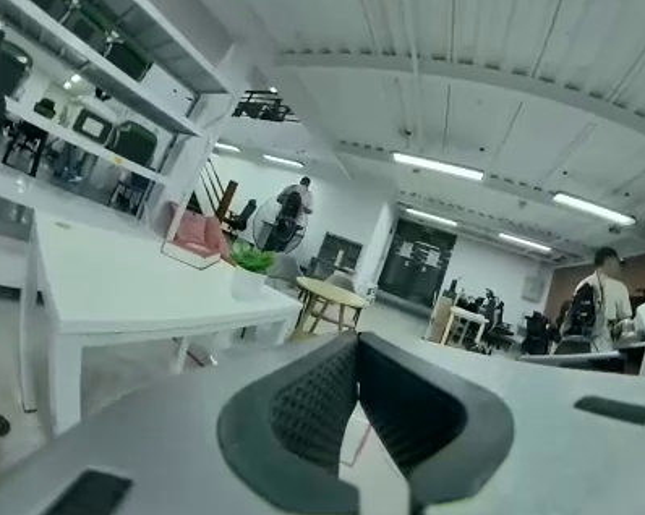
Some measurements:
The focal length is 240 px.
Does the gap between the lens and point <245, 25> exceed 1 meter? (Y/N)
Y.

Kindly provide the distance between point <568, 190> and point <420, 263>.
3.32 meters.

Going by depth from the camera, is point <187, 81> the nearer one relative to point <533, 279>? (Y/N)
Y.

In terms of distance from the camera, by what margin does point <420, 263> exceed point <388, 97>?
2.92 meters.

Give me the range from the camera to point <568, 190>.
2.27 meters.

